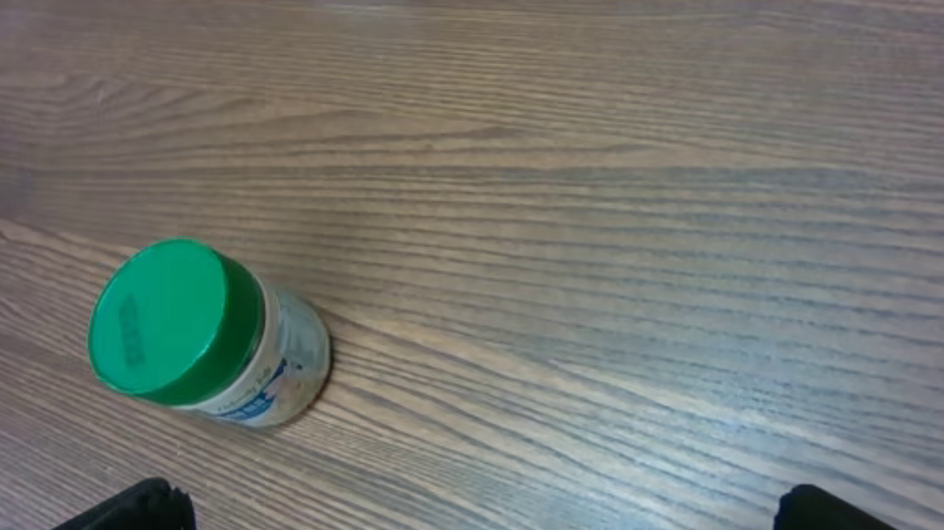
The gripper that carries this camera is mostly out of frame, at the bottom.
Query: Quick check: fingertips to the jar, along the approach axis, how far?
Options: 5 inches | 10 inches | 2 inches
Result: 5 inches
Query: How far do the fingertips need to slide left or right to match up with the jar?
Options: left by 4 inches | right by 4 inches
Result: left by 4 inches
